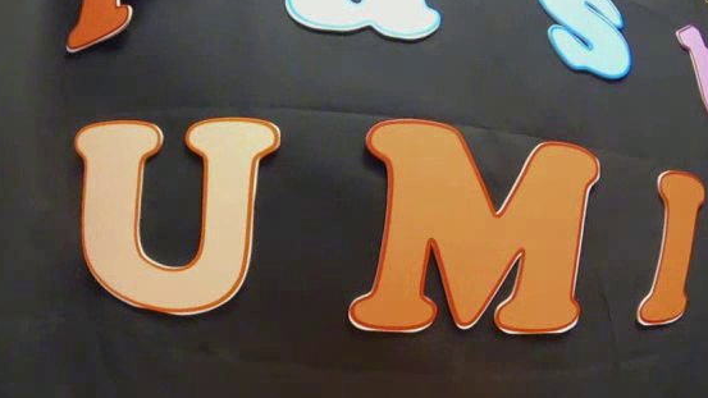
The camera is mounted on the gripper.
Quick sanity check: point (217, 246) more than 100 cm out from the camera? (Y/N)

N

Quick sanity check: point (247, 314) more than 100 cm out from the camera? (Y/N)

N

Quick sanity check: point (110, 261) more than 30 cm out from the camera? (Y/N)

Y

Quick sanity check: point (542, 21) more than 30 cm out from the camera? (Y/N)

Y

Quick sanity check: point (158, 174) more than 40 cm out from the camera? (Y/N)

Y

